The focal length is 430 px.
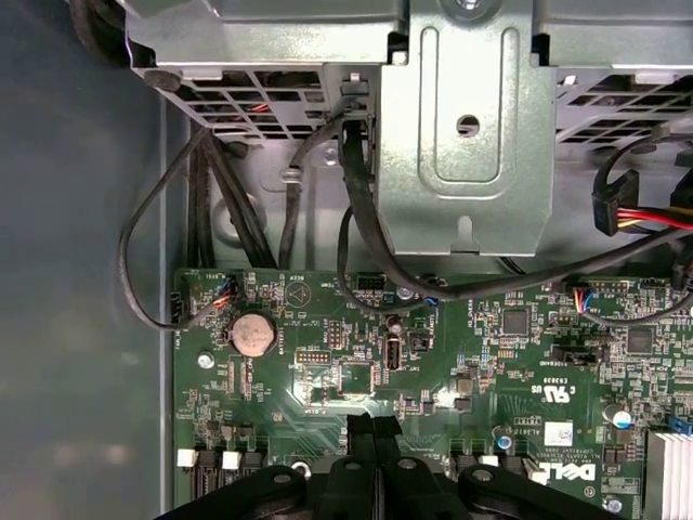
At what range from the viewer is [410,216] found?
118 millimetres

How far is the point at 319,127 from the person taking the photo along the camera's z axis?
0.18 m

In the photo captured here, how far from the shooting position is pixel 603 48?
0.386ft

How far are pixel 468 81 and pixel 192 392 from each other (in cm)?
18.0

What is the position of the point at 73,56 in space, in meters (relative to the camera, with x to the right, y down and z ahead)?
(-0.087, -0.066, 0.134)

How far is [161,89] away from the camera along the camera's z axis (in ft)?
0.45

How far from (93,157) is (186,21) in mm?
58

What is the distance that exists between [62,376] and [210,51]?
109 millimetres

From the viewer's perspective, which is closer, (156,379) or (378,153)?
(378,153)

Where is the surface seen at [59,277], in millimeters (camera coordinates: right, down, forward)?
(-88, 4, 130)

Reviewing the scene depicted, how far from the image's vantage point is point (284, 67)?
12.3 cm

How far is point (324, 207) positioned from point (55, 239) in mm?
118

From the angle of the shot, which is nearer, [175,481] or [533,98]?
[533,98]

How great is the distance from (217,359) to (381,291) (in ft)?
0.28

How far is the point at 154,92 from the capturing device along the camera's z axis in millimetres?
186

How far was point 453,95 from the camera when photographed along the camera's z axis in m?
0.12

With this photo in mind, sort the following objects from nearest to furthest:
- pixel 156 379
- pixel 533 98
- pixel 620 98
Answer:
pixel 533 98
pixel 620 98
pixel 156 379

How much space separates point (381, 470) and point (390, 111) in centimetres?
9.6

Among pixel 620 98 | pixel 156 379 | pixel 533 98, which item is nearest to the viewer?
pixel 533 98

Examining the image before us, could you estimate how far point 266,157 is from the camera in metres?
0.22

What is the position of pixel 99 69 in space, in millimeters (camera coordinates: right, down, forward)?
(-86, -68, 148)

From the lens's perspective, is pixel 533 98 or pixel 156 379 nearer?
pixel 533 98

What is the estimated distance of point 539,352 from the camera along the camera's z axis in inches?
7.88
